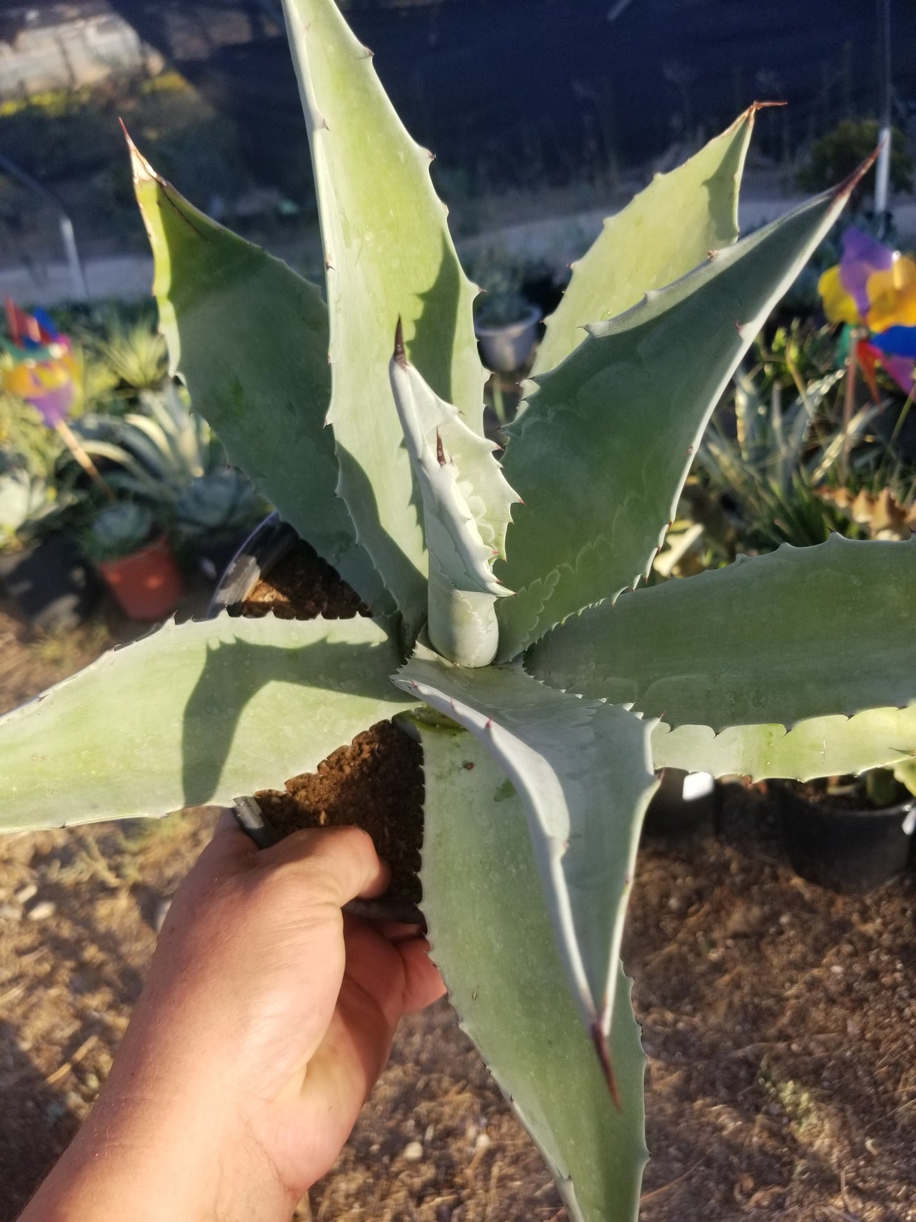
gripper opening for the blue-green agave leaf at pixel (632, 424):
0.3 ft
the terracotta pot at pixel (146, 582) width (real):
0.4 ft
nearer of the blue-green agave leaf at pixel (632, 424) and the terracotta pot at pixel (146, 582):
the blue-green agave leaf
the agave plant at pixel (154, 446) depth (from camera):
4.8 ft
